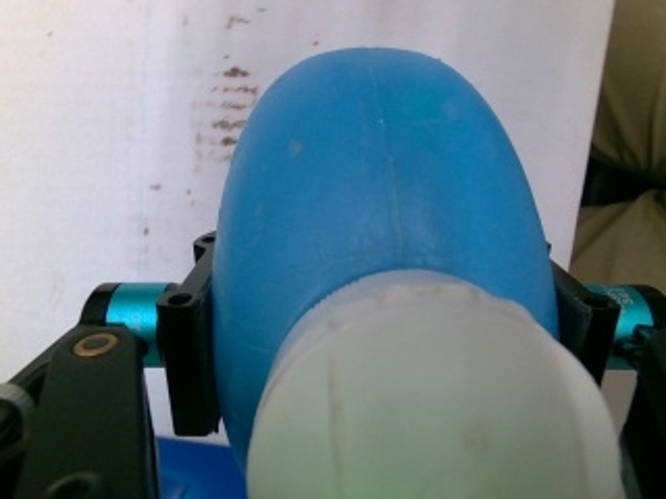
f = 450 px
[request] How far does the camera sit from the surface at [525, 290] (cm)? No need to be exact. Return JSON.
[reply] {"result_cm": 9}
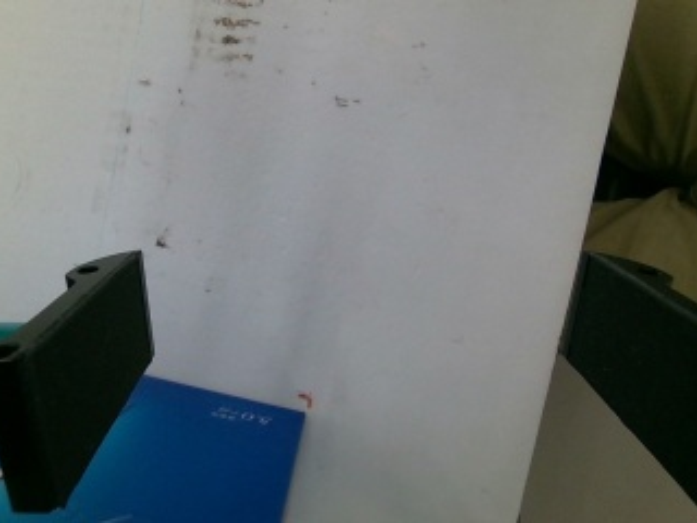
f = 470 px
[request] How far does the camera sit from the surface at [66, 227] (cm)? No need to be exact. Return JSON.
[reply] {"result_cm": 30}
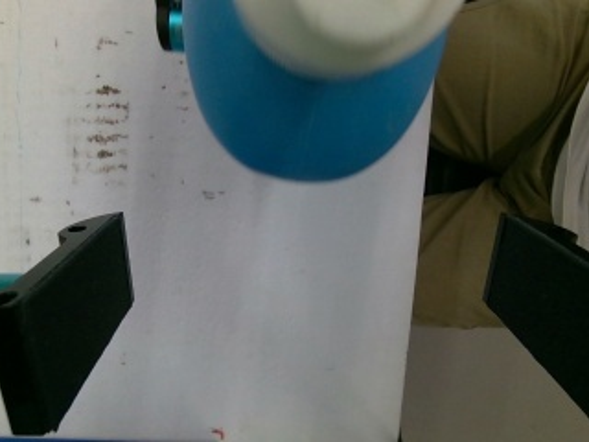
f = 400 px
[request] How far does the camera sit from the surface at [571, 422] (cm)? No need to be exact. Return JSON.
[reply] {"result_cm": 105}
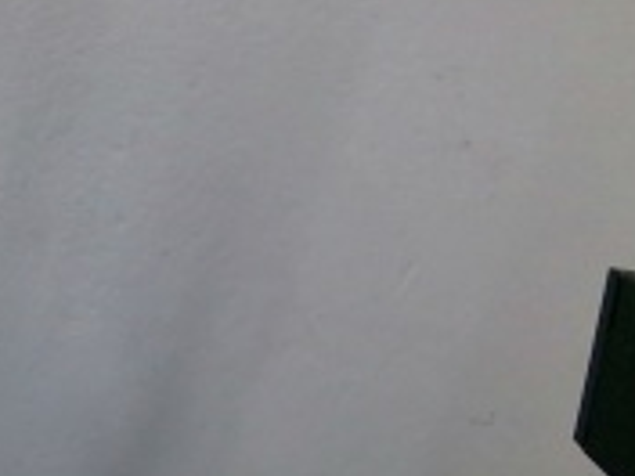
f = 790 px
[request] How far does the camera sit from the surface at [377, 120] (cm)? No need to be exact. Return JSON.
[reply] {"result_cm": 23}
